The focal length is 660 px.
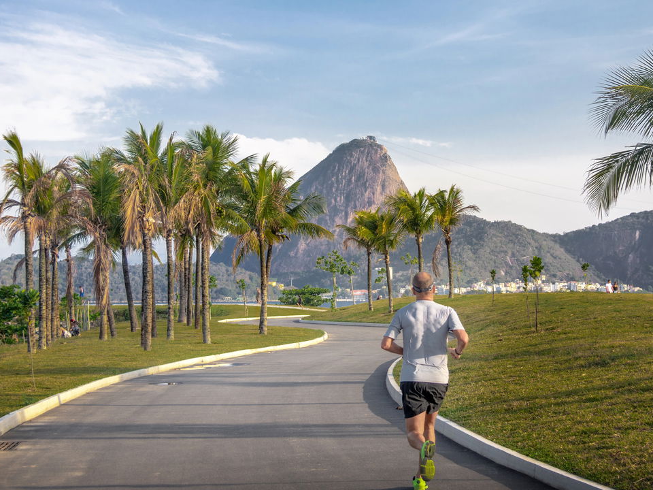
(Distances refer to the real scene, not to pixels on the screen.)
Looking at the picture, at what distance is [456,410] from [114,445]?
4798 mm

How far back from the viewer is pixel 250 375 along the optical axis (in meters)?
16.3

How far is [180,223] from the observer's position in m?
29.9

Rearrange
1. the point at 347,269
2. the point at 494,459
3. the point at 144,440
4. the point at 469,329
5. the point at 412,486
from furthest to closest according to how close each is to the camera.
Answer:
the point at 347,269, the point at 469,329, the point at 144,440, the point at 494,459, the point at 412,486

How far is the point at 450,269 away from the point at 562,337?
28101mm

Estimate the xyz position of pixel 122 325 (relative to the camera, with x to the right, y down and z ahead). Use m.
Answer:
(-16.20, 6.40, 52.94)

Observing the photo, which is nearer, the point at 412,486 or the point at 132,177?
the point at 412,486

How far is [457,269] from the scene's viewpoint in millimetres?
55677

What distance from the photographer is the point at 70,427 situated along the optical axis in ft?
31.4

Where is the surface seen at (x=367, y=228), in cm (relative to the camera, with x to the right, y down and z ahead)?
(323, -130, 5141)

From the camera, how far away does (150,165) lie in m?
24.5

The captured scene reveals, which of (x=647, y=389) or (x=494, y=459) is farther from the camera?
(x=647, y=389)

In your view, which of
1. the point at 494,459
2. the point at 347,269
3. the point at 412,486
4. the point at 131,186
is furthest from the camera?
the point at 347,269

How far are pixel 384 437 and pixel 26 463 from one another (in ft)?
13.6

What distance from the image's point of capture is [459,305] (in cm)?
3973

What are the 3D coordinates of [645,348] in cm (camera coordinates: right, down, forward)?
(604, 195, 1221)

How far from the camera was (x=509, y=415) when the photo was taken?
8.93 metres

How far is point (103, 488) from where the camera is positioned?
20.0ft

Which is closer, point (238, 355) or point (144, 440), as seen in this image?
point (144, 440)

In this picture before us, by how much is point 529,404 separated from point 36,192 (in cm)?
1879

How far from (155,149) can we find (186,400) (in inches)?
680

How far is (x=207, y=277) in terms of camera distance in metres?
28.5

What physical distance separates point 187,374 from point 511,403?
9618 millimetres
